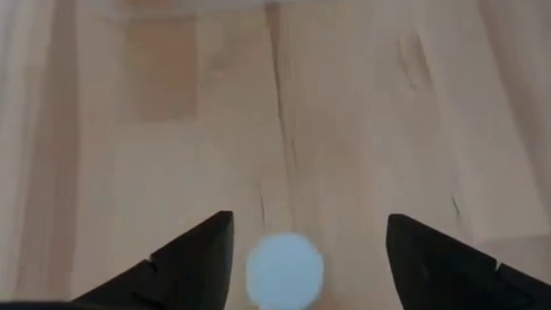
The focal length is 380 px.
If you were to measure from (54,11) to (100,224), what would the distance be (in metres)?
0.15

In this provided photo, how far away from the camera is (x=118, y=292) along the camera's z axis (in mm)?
62

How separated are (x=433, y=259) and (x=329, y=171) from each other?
126 millimetres

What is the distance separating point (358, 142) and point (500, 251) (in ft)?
0.30

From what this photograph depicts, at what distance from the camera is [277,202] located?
198 mm

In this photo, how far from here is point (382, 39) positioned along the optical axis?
0.24 metres

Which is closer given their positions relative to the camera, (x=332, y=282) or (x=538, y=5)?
(x=332, y=282)

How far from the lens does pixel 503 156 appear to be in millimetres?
207

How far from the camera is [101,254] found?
188mm

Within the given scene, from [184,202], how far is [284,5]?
140 millimetres

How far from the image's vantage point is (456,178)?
7.96 inches

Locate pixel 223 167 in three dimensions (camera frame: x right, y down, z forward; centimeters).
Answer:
(-2.8, 0.7, 20.5)

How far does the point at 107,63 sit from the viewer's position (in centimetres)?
23.2

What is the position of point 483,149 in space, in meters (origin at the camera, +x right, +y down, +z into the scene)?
(0.115, -0.003, 0.208)

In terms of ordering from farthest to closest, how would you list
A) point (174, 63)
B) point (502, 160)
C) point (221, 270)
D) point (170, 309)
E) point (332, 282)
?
point (174, 63) > point (502, 160) > point (332, 282) > point (221, 270) > point (170, 309)

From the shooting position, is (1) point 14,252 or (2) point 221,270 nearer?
(2) point 221,270

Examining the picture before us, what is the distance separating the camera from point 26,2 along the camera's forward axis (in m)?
0.25
